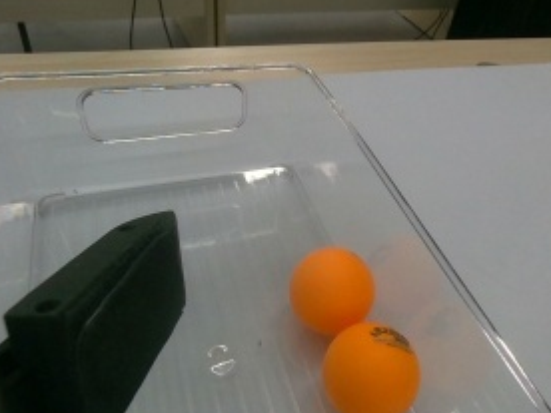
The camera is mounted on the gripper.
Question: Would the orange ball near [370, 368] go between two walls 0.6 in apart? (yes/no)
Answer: no

